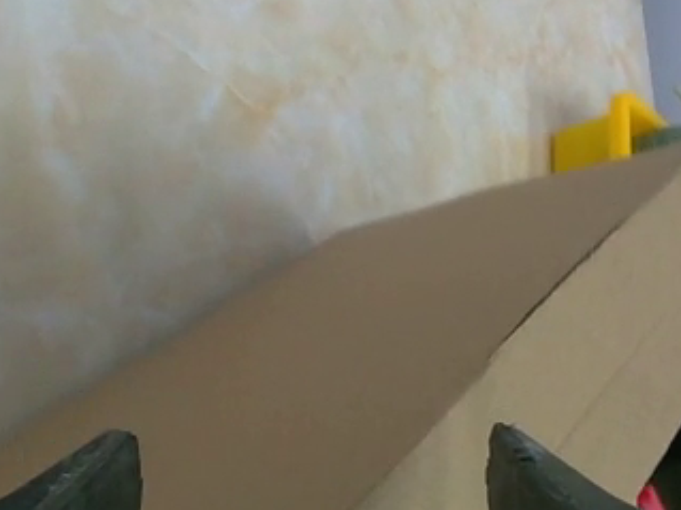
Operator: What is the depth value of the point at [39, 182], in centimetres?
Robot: 31.4 centimetres
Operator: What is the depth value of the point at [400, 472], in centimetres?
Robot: 15.4 centimetres
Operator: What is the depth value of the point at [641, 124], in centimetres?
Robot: 62.0 centimetres
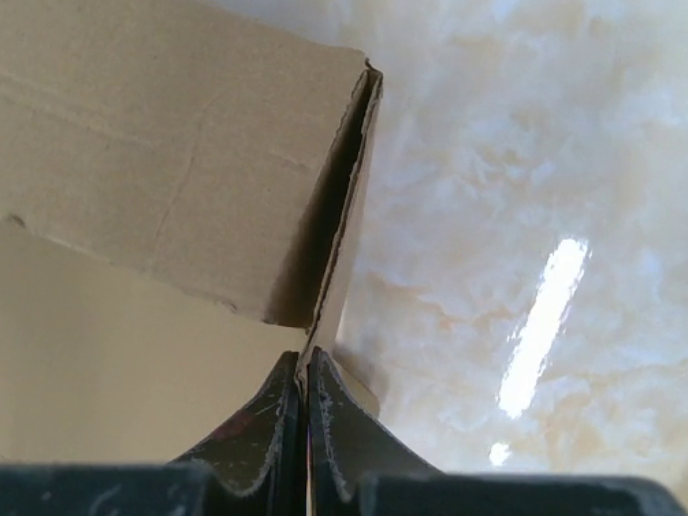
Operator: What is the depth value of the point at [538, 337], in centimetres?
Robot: 28.7 centimetres
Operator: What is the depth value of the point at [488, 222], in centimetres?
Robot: 28.2 centimetres
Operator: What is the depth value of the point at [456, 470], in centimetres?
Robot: 30.4 centimetres
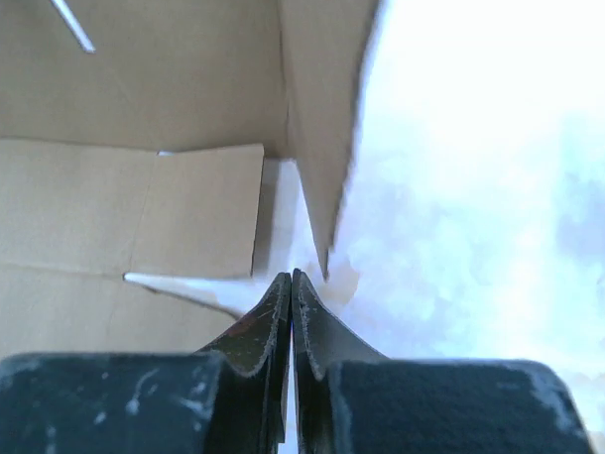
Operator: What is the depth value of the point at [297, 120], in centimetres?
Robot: 16.2 centimetres
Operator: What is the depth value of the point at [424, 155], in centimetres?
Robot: 17.9 centimetres
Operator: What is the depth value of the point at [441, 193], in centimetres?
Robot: 17.4 centimetres
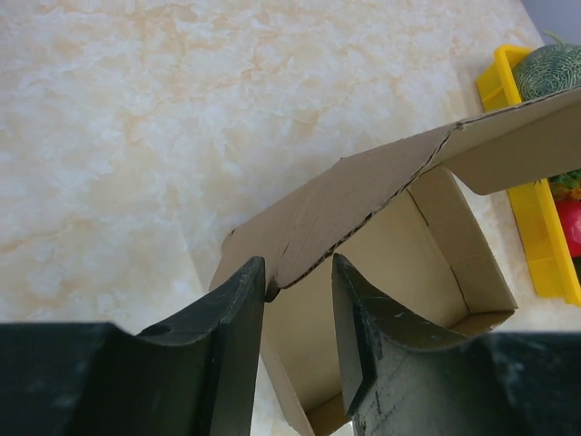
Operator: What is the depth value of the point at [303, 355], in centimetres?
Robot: 35.4 centimetres
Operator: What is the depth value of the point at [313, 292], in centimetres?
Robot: 37.6 centimetres
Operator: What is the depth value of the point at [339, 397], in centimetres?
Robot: 34.7 centimetres
